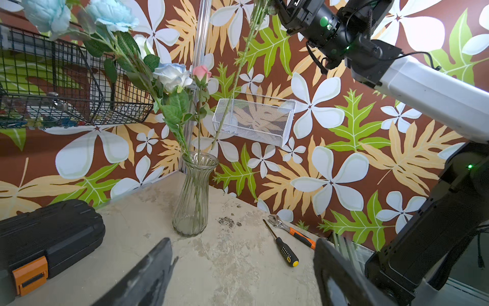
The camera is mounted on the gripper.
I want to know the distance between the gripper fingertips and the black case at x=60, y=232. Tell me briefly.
approx 45 centimetres

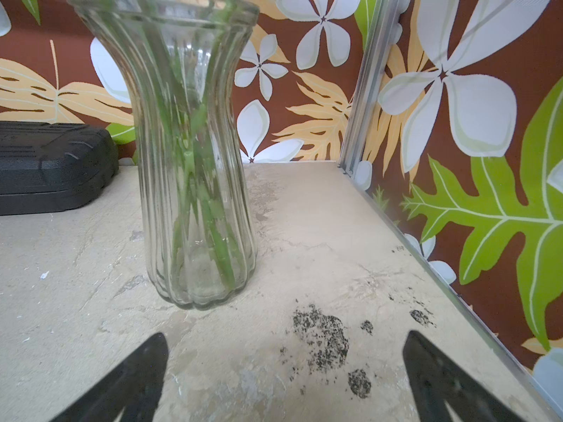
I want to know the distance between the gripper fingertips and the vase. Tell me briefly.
approx 14 centimetres

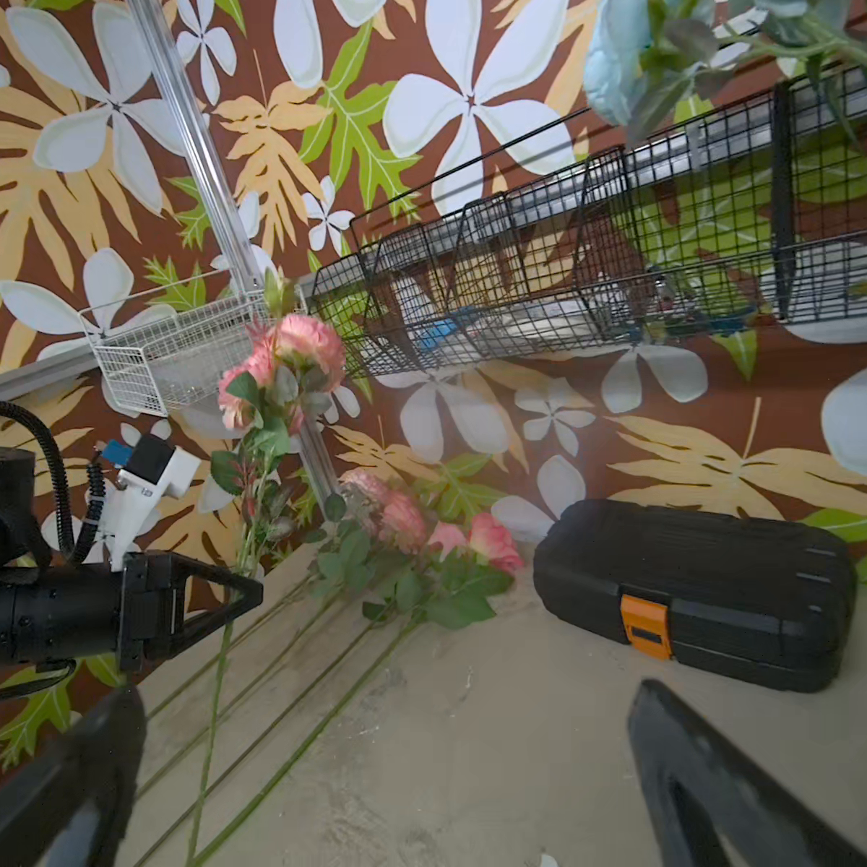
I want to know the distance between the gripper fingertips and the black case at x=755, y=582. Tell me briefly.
approx 43 centimetres

